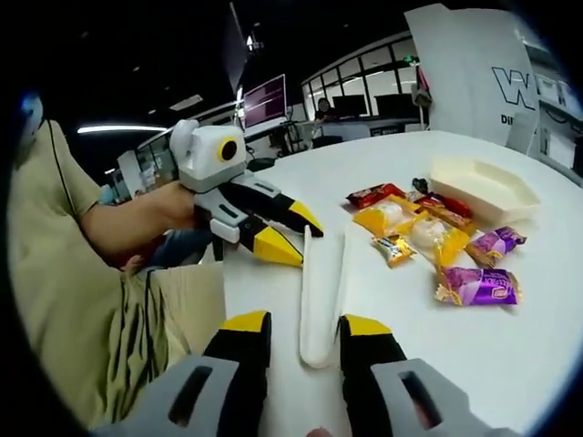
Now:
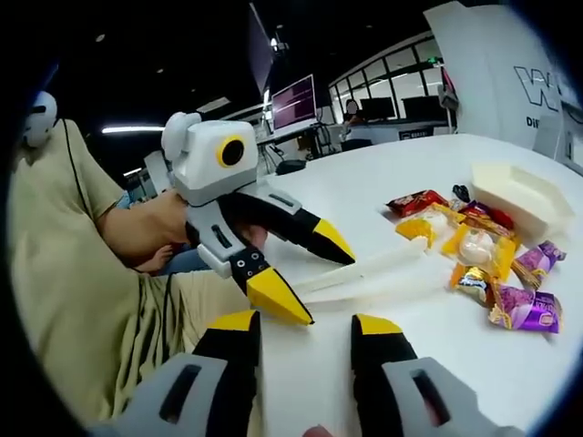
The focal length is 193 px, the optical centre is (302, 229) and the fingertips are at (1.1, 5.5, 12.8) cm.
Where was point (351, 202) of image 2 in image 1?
[315, 196]
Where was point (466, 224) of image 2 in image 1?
[422, 213]
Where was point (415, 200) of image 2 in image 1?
[373, 193]
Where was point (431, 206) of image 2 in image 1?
[388, 197]
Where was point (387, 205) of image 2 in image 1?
[347, 198]
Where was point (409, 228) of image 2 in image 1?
[365, 217]
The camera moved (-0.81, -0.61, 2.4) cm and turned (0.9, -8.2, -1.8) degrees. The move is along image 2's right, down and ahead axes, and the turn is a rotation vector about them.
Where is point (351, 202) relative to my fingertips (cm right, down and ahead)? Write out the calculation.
In image 1: (315, 196)
Lens distortion: small
Without the rotation = (315, 196) rotated by (-0.9, 8.2, 1.8) degrees = (344, 199)
Shift in x = 344 - 351 = -7 px, too small to triangulate
Depth by eye ≈ 28.5 cm
Right of the camera = (x - centre x) × depth / focal length = (351 - 302) × 28.5 / 193 = 7.2 cm
Down from the camera = (y - centre y) × depth / focal length = (202 - 229) × 28.5 / 193 = -4.0 cm
Offset = (right, down, depth) - fingertips = (7.2, -4.0, 28.5) - (1.1, 5.5, 12.8) = (6.1, -9.5, 15.7) cm
Would closing now pinch that exact spot? no
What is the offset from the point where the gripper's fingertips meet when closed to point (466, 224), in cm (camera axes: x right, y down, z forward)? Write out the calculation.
In image 1: (422, 213)
Lens distortion: too large to triangulate
Depth by eye ≈ 15.0 cm
Right of the camera ≈ 17.5 cm
Down from the camera ≈ -0.5 cm
Offset = (right, down, depth) - fingertips = (17.5, -0.5, 15.0) - (1.1, 5.5, 12.8) = (16.4, -6.0, 2.2) cm
Would closing now pinch that exact spot? no
